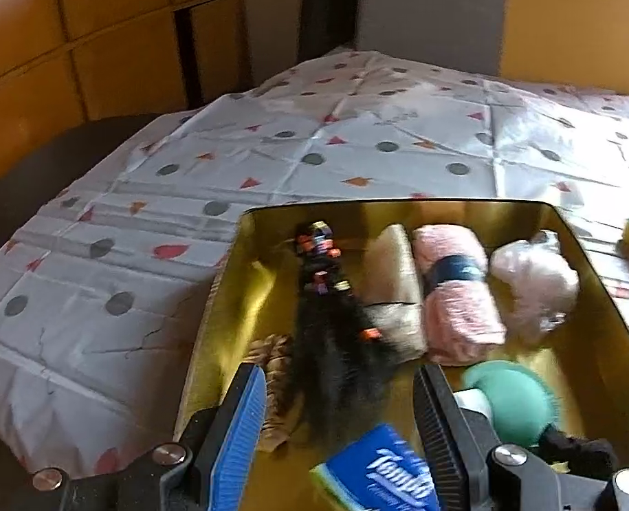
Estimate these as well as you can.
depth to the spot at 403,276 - 30 cm.
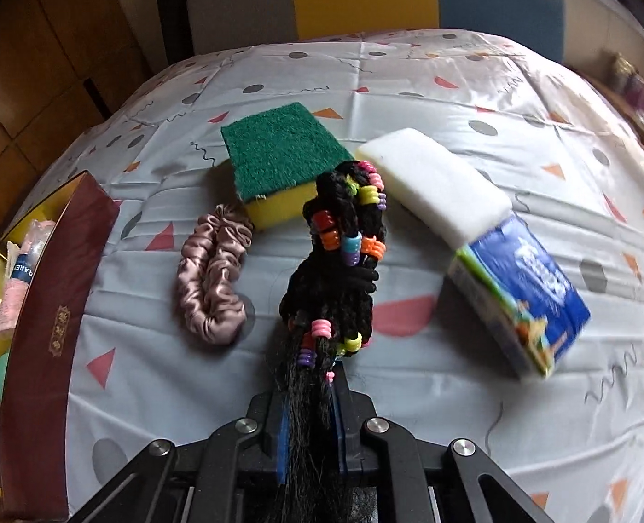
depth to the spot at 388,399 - 11 cm.
